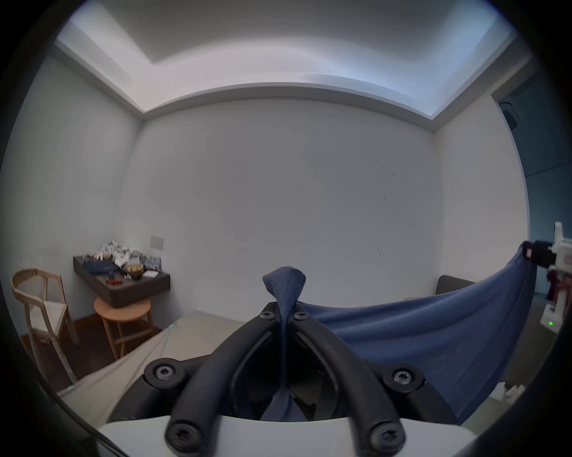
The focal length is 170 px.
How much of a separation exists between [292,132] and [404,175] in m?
0.96

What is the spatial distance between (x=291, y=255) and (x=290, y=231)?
16.2 centimetres

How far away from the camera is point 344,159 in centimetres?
114.3

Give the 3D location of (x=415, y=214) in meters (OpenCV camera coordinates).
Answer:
(1.016, -0.116, 1.085)

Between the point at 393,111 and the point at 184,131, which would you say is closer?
the point at 393,111

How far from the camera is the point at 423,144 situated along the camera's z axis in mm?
1102

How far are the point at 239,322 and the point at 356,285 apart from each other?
901mm

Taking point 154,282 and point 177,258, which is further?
point 177,258

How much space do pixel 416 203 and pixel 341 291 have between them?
3.005 feet

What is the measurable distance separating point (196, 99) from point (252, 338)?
6.353 feet

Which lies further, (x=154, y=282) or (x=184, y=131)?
(x=184, y=131)

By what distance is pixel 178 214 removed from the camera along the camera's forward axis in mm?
1212

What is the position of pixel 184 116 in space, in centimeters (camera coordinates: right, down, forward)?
(-102.7, -114.6, 126.6)

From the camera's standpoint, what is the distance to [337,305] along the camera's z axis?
3.599ft

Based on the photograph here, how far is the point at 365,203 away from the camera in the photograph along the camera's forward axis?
1.12 meters

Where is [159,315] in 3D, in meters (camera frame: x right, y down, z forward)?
(-1.222, 0.828, 1.193)

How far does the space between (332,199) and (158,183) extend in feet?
5.00

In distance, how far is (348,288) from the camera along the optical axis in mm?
1099

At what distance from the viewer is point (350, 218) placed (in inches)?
44.18

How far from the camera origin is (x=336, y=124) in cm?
116.2

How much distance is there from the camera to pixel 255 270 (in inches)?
45.26
